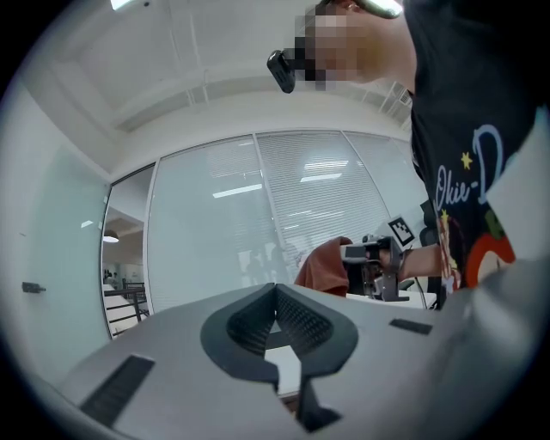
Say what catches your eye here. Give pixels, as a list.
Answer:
- cloth [323, 265]

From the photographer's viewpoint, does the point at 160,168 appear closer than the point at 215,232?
No

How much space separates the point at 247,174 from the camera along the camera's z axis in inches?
44.12

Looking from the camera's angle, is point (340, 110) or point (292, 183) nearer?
point (292, 183)

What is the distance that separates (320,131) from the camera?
4.542 feet

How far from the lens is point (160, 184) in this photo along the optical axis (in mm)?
1072

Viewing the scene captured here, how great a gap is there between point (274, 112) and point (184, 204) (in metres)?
1.62

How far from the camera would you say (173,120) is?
141.9cm

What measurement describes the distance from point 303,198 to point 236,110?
161.0cm

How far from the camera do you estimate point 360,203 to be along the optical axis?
1.09 metres

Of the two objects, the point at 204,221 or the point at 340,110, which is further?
the point at 340,110

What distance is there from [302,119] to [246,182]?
4.050 feet

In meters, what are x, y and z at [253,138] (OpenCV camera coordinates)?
(-0.252, -0.881, 1.283)

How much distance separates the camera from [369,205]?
42.90 inches

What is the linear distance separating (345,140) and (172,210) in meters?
2.05

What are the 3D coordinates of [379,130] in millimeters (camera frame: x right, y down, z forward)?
(1726, -1486, 1574)

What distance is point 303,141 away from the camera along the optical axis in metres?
1.30

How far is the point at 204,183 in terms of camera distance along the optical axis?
3.553ft
